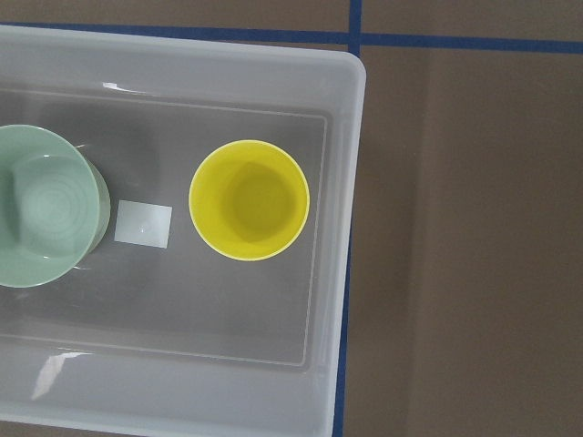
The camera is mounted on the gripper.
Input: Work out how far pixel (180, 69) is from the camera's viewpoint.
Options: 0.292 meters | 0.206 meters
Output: 0.292 meters
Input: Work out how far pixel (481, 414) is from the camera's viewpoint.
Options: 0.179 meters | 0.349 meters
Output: 0.349 meters
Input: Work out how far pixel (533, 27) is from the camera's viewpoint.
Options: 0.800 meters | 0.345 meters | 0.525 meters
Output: 0.345 meters
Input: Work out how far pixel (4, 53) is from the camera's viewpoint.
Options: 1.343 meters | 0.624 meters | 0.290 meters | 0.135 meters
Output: 0.290 meters
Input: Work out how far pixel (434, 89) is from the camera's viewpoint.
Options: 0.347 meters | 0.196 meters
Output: 0.347 meters
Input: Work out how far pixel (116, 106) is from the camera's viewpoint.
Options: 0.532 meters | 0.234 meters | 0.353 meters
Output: 0.353 meters
